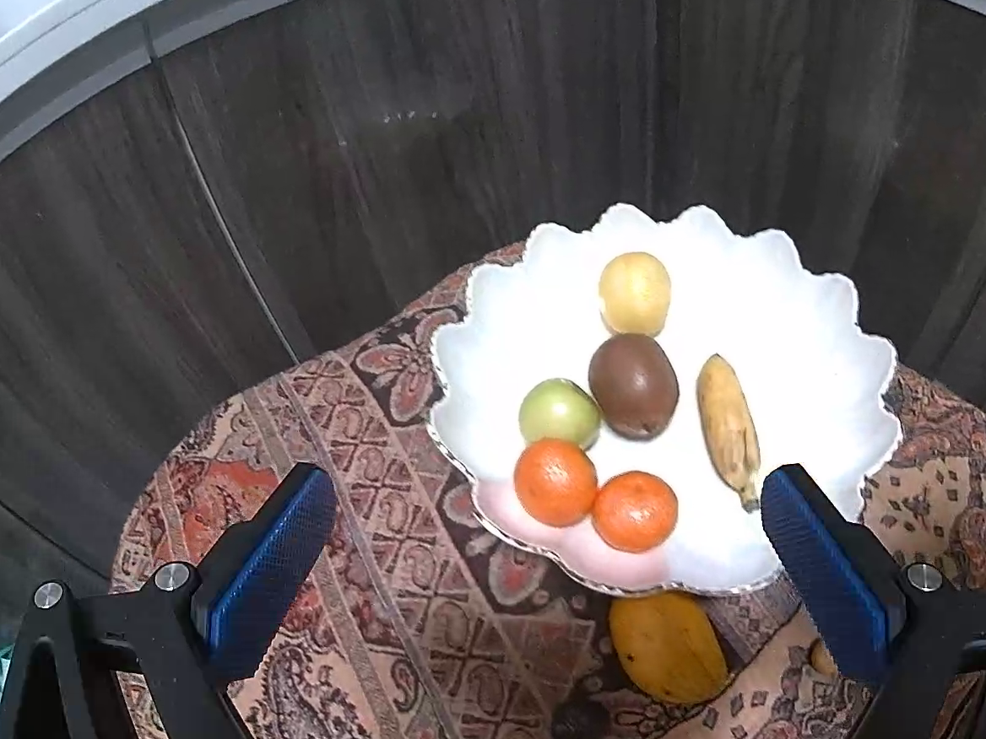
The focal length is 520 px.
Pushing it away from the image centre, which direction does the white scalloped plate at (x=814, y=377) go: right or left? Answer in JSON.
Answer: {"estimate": "right"}
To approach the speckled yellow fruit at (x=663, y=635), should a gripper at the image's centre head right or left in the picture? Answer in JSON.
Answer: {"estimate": "right"}
